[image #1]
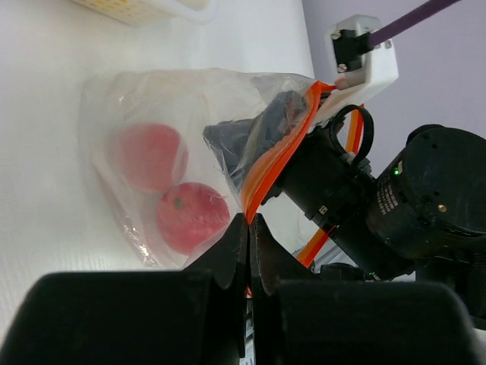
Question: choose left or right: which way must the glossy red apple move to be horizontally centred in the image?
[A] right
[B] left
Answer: [A]

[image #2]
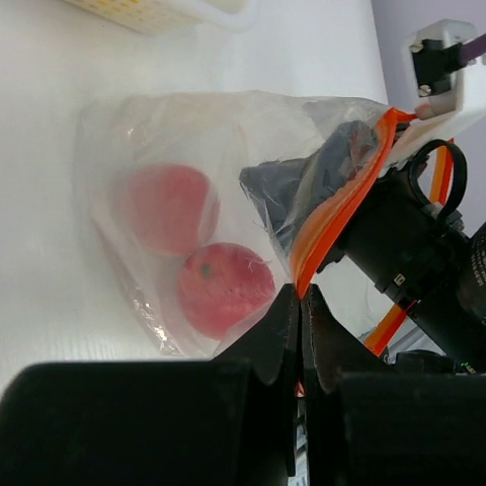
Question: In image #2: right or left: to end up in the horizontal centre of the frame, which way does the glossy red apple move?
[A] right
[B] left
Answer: [A]

